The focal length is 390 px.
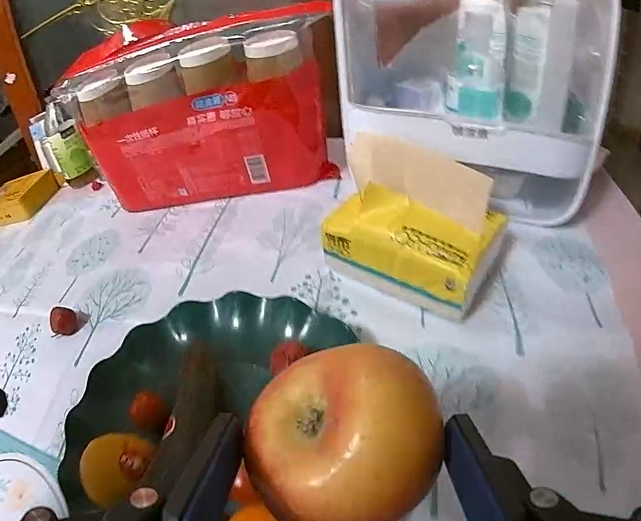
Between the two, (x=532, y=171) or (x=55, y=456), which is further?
(x=532, y=171)

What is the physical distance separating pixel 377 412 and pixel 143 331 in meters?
0.255

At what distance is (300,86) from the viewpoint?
37.9 centimetres

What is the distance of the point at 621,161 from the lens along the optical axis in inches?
76.25

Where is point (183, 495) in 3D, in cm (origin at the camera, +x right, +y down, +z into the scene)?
(-3.2, 5.1, 7.2)

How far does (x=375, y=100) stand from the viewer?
357 mm

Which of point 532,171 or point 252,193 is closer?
point 532,171

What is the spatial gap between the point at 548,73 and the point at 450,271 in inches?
8.45

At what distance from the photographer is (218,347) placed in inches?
11.50

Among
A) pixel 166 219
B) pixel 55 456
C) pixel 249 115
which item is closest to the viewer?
pixel 55 456

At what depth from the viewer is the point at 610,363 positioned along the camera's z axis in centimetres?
24.0

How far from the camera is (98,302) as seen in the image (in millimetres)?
367

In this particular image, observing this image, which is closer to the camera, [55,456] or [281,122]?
[55,456]

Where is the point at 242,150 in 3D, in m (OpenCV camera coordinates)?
(-0.087, -0.125, 0.421)

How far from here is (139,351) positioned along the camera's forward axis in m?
0.286

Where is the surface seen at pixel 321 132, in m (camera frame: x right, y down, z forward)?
(-0.001, -0.149, 0.438)

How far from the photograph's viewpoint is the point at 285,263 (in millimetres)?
369

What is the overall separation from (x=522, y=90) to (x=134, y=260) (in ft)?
1.427

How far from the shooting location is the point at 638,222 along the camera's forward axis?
1.200ft

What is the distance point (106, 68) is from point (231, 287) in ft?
0.966

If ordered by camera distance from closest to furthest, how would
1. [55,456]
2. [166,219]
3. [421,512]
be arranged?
1. [421,512]
2. [55,456]
3. [166,219]

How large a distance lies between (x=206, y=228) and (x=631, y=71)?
10.210 ft

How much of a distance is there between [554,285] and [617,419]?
13.7cm
